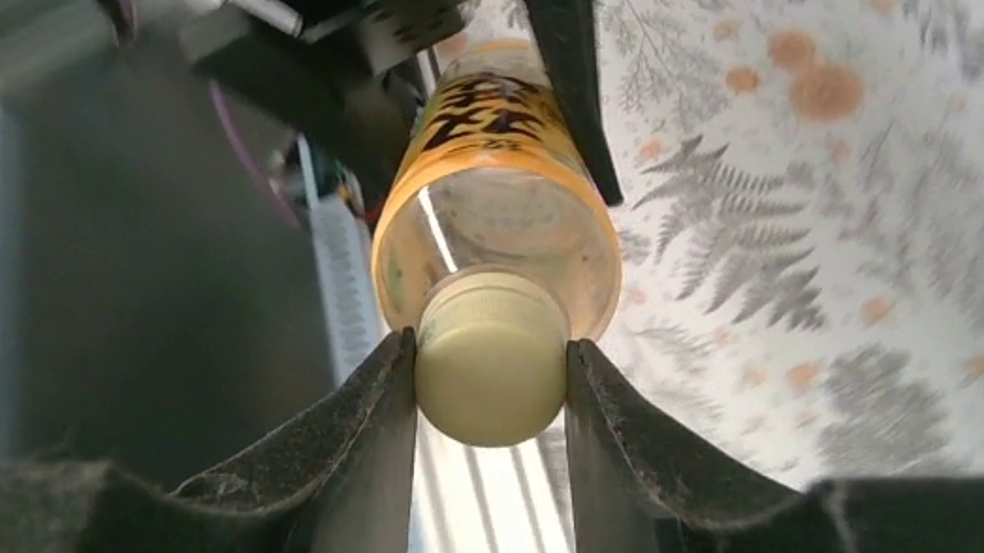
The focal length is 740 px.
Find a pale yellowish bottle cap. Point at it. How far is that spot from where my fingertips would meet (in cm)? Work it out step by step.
Where the fingertips would meet: at (493, 350), depth ~ 14.9 cm
Pale yellowish bottle cap: at (493, 373), depth ~ 13.5 cm
Ahead = object depth - fingertip depth = 13.5 - 14.9 = -1.4 cm
Right of the fingertips ~ 0.0 cm
Down from the fingertips ~ 0.3 cm
Distance = sqrt(ahead**2 + right**2 + down**2) = sqrt((-1.4)**2 + 0.0**2 + 0.3**2) = 1.4 cm
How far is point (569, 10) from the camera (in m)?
0.202
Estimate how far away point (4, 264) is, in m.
0.699
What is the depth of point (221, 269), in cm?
61.3
